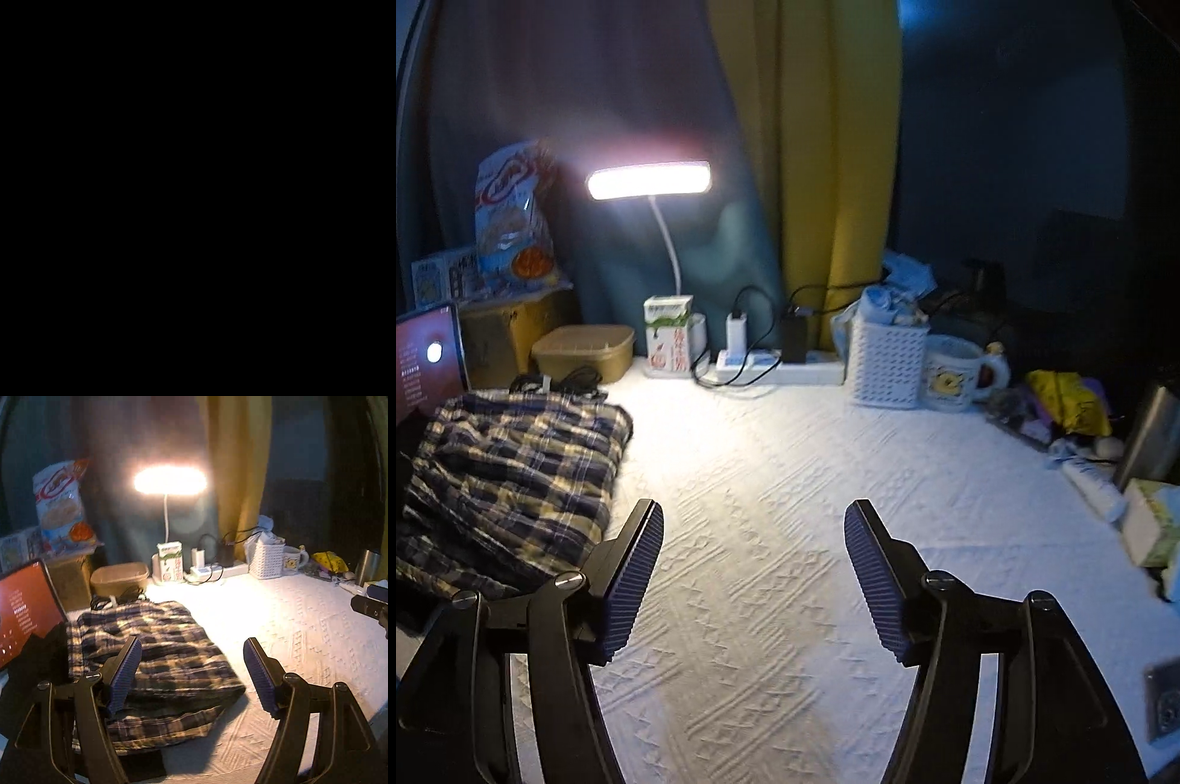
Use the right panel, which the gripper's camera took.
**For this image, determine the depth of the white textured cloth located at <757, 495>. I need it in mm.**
340 millimeters

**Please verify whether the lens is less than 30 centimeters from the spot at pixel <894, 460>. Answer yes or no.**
no

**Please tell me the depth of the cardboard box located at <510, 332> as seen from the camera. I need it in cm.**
43.7 centimeters

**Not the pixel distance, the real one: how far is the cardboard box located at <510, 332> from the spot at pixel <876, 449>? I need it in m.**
0.532 meters

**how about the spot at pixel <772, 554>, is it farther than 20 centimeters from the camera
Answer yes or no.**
yes

